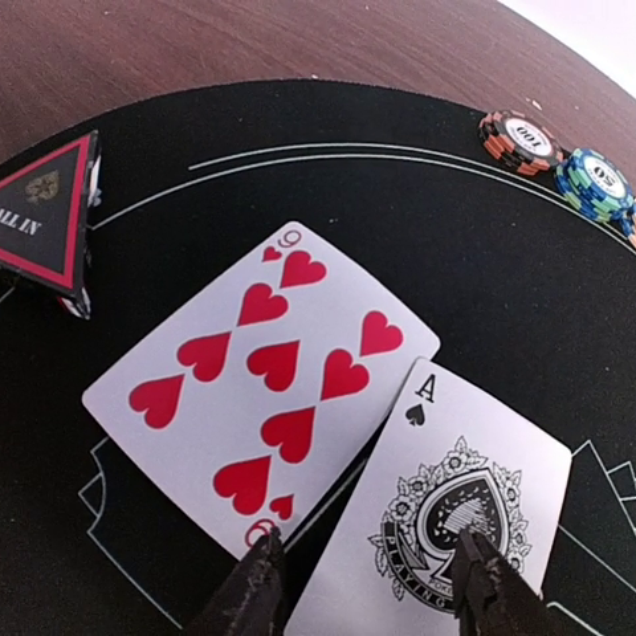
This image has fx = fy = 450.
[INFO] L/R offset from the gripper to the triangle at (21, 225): 10.1 centimetres to the left
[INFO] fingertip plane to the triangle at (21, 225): 4.0 centimetres
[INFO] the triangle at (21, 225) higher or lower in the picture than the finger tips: higher
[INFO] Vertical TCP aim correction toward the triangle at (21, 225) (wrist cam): up
